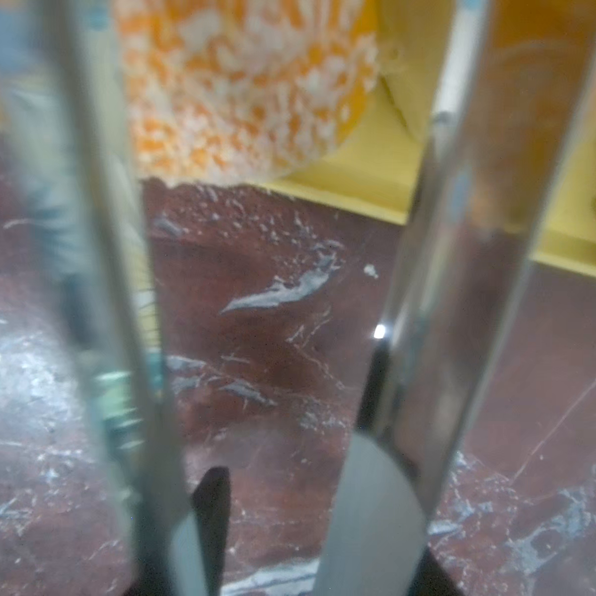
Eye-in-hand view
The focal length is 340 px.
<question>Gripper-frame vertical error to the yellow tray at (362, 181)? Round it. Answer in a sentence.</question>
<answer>You need 7cm up.</answer>
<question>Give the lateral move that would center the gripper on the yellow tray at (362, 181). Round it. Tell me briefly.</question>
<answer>Maybe 2cm to the right.</answer>
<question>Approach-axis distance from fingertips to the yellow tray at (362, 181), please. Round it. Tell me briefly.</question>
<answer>Around 4cm to go.</answer>
